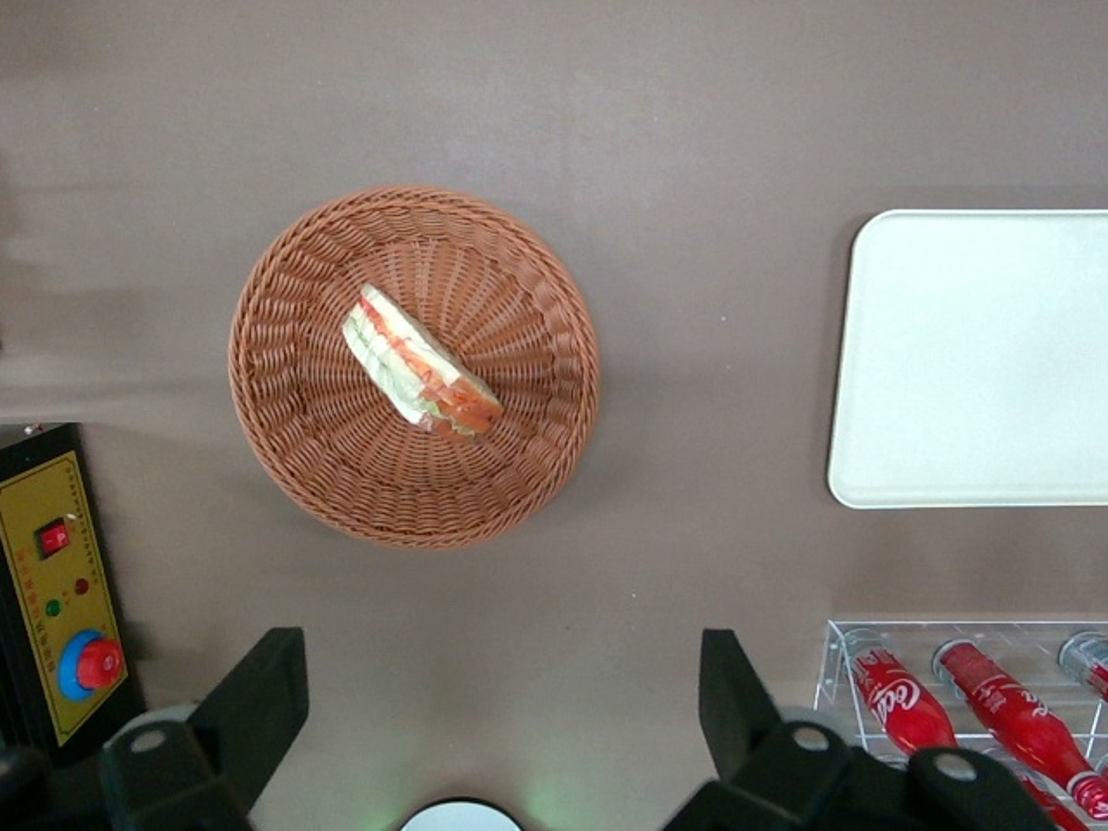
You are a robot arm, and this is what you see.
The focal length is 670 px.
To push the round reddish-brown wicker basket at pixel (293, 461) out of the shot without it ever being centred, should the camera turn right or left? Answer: right
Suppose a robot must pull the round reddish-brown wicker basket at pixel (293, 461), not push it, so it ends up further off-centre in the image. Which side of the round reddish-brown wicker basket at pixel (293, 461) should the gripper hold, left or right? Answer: left
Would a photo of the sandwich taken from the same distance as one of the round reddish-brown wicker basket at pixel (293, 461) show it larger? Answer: no
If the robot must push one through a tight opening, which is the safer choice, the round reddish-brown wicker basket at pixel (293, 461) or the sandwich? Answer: the sandwich
